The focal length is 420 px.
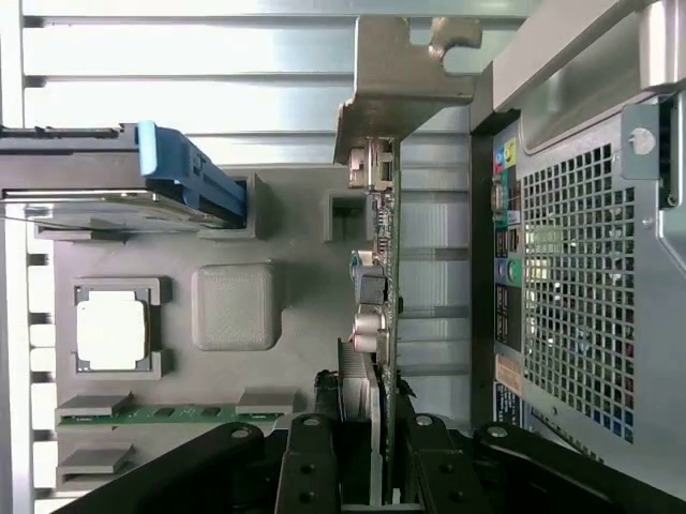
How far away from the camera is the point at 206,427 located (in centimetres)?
27.6

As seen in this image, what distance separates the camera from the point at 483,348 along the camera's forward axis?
0.27 meters

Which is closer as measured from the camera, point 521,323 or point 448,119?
point 521,323

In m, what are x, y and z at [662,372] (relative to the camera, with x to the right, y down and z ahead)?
(0.103, 0.036, 0.134)

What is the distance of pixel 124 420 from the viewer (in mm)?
256

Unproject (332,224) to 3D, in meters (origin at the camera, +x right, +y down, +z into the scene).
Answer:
(-0.006, -0.023, 0.263)

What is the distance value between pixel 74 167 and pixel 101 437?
22.1 cm

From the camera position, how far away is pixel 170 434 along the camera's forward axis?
27.6 cm

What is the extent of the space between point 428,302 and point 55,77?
297 millimetres

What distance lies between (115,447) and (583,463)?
287mm

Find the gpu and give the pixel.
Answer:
[383,268]

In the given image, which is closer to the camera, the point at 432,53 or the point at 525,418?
the point at 432,53

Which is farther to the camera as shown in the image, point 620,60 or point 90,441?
point 90,441

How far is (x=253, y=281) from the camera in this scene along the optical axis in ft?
0.46

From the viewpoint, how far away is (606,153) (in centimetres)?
16.3

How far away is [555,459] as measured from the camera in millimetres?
90

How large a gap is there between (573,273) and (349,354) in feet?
0.37

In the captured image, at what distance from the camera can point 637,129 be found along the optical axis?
135 millimetres
